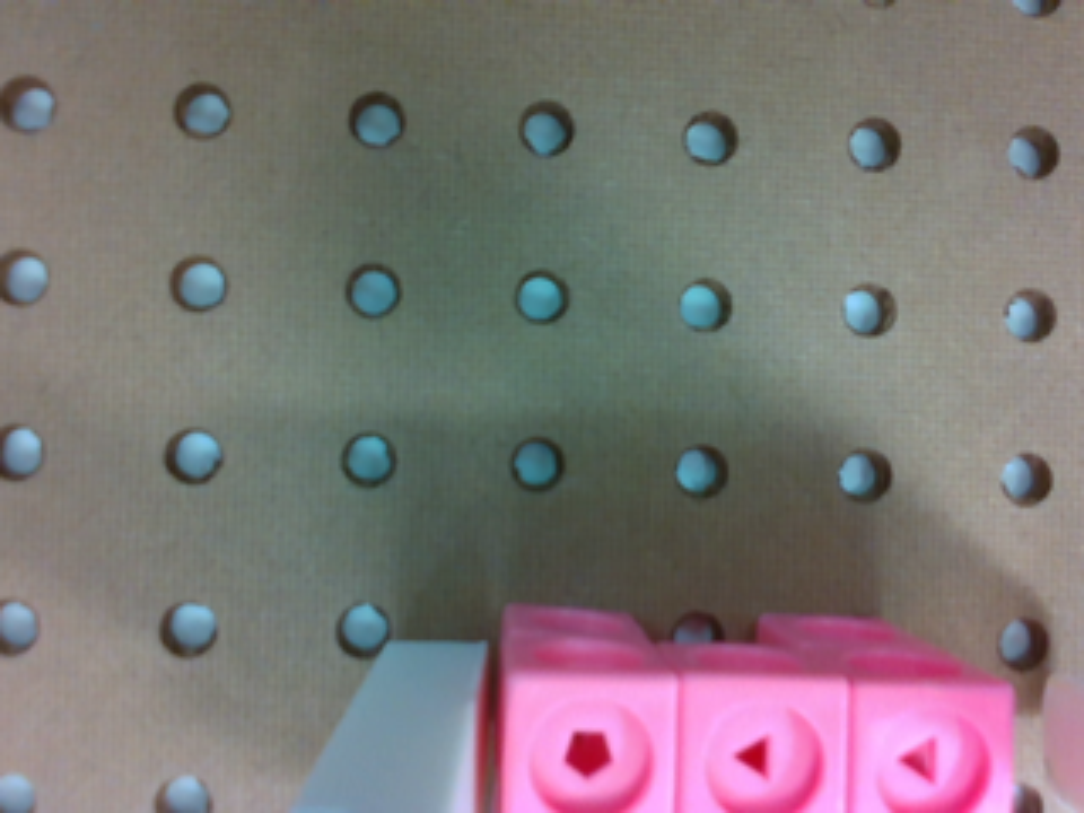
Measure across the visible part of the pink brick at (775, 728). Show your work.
Actual size ≈ 1.9 cm
Endpoints: (679, 728), (845, 728)
Size in the image = 845 - 679 = 166 px
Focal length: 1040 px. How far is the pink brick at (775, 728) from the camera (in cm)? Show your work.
Distance from the camera = focal length · actual size / size in the image = 1040 · 1.9 / 166 = 11.9 cm
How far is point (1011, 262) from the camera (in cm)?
16.3
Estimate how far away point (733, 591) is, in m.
0.159
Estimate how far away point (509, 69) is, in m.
0.158
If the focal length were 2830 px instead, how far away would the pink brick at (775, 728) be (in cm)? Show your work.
Distance from the camera = focal length · actual size / size in the image = 2830 · 1.9 / 166 = 32.4 cm
